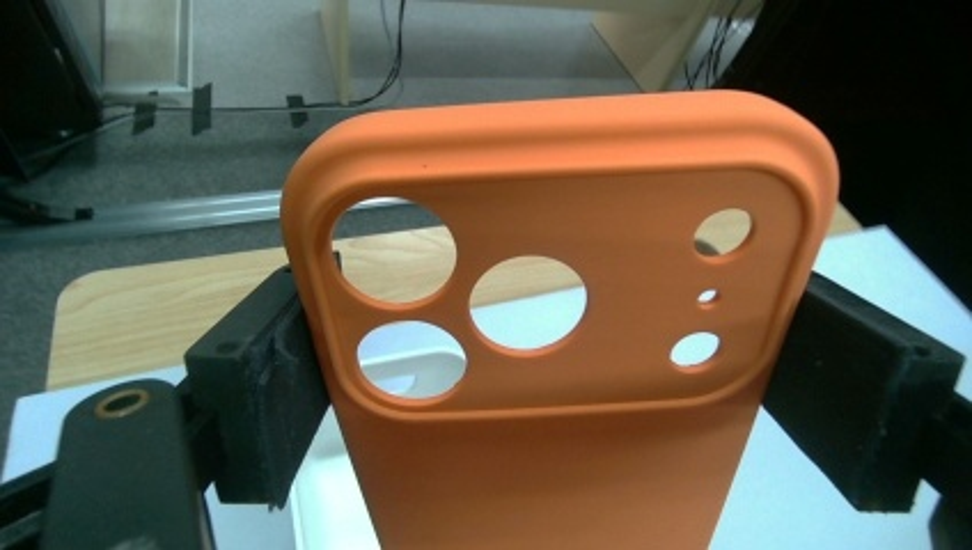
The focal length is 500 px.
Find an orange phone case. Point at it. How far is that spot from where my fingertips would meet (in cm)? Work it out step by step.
Where the fingertips would meet: at (530, 284), depth ≈ 11.2 cm
Orange phone case: at (576, 450), depth ≈ 9.0 cm
Forward = object depth − fingertip depth = 9.0 − 11.2 = -2.2 cm
Right of the fingertips ≈ 0.7 cm
Down from the fingertips ≈ 3.0 cm
Distance = √(forward² + right² + down²) = √((-2.2)² + 0.7² + 3.0²) = 3.8 cm
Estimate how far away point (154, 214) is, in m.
1.22
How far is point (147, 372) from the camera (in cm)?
32.3
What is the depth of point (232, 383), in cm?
6.6
